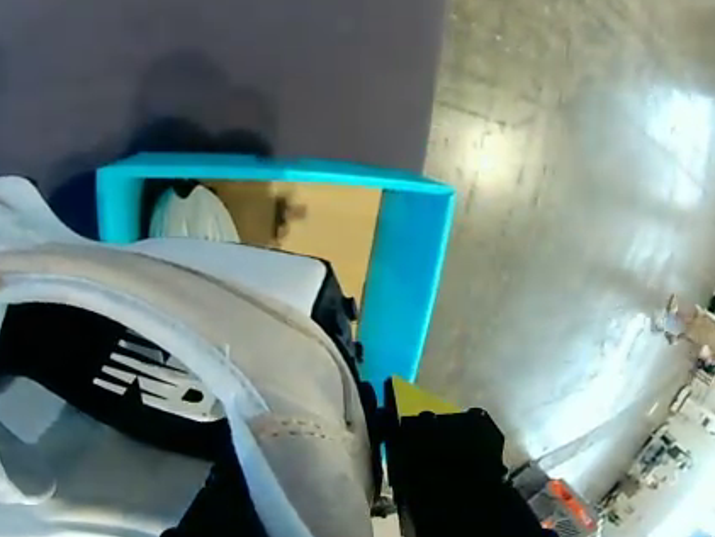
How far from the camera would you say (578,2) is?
119.0cm

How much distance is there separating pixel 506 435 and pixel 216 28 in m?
2.96

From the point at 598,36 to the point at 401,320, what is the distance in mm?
2030

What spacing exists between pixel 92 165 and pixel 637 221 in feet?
9.52

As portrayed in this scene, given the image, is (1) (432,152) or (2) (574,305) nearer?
(1) (432,152)

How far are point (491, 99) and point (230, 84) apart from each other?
126.4 centimetres

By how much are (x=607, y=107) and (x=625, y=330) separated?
6.918 ft

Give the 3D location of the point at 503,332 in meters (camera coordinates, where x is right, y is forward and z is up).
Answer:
(0.807, 1.851, -0.362)

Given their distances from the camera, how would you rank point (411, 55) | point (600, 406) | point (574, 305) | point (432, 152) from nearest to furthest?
1. point (411, 55)
2. point (432, 152)
3. point (574, 305)
4. point (600, 406)

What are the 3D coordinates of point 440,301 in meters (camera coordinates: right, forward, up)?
(0.377, 1.594, -0.153)

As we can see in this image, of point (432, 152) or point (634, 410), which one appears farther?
point (634, 410)

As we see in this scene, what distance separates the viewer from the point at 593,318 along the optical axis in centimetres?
221.1

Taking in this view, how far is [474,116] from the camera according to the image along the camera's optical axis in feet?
4.21

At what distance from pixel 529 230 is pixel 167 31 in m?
1.70

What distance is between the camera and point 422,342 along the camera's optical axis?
14.36 inches

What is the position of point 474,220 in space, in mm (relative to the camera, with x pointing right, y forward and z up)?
(507, 1481, 206)

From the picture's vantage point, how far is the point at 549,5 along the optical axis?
1.16 m

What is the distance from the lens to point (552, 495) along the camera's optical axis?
94.37 inches

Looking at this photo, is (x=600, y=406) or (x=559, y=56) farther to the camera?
(x=600, y=406)

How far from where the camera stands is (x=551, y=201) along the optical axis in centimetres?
160.2

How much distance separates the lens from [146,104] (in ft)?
1.01

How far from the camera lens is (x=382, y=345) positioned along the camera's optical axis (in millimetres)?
437

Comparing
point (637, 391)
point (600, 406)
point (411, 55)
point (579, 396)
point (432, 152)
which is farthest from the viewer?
point (637, 391)
